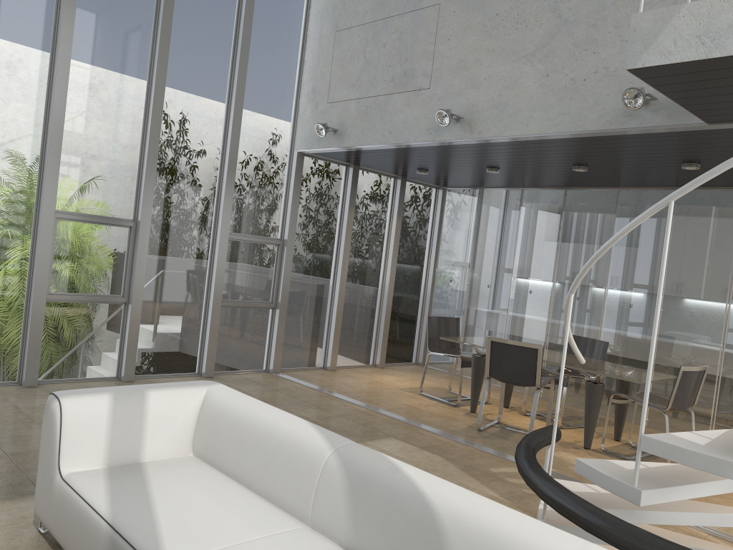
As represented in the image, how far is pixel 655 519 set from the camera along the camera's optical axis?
2.70m

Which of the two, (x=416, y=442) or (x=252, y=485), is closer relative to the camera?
(x=252, y=485)

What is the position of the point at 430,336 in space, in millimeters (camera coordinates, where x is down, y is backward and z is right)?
(729, -7470, 754)

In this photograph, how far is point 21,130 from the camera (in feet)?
18.4

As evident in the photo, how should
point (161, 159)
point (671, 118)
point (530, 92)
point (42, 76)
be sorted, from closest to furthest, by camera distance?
point (671, 118) → point (530, 92) → point (42, 76) → point (161, 159)

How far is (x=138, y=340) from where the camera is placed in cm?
657

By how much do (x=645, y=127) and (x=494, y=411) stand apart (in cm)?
359

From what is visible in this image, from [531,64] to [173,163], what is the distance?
145 inches

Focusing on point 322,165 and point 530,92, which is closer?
point 530,92

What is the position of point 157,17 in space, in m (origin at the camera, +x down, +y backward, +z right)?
(-2.57, -6.33, -2.08)

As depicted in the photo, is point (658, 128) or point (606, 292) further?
point (606, 292)

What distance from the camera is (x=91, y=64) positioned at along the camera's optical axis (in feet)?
19.6

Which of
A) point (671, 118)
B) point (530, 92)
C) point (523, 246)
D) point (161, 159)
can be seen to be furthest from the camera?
point (523, 246)

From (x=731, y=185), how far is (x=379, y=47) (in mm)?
3899

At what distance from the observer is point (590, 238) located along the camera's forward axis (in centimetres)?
778

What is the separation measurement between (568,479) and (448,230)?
198 inches

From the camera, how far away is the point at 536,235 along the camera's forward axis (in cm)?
831

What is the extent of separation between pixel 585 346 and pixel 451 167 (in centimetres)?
256

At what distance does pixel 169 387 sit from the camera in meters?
3.41

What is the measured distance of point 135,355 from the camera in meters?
6.44

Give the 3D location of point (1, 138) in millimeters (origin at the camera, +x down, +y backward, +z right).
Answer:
(-1186, -5521, -3178)

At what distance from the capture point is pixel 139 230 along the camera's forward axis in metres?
6.34

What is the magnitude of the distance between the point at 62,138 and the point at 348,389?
3.91m
